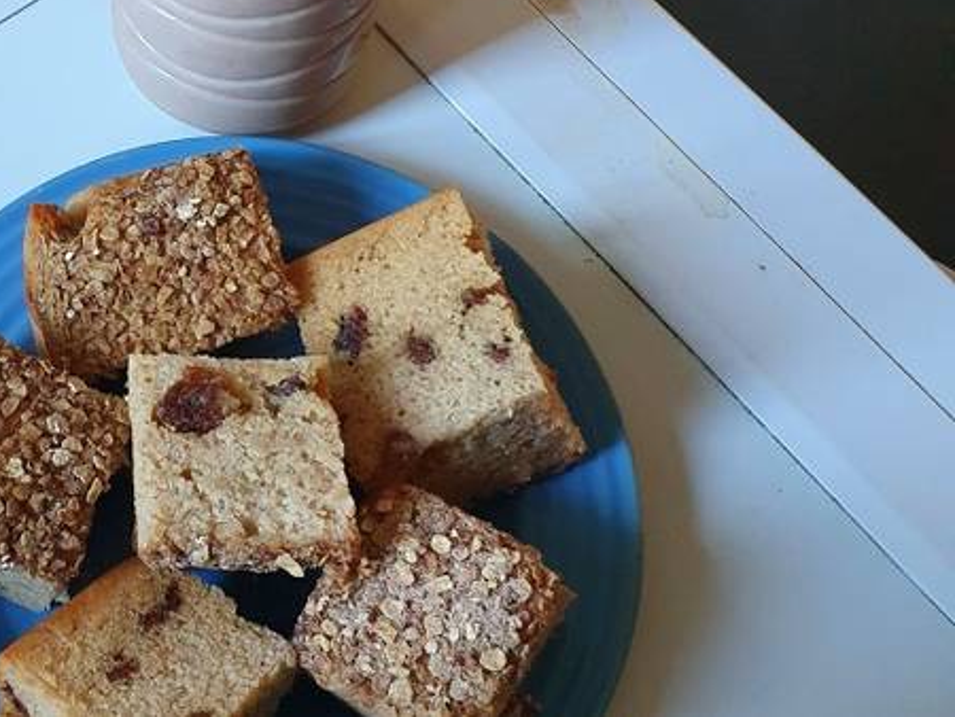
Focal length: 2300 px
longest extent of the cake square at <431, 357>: 7.0 centimeters
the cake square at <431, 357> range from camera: 53.6 centimeters
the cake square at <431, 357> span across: 4.8 centimeters
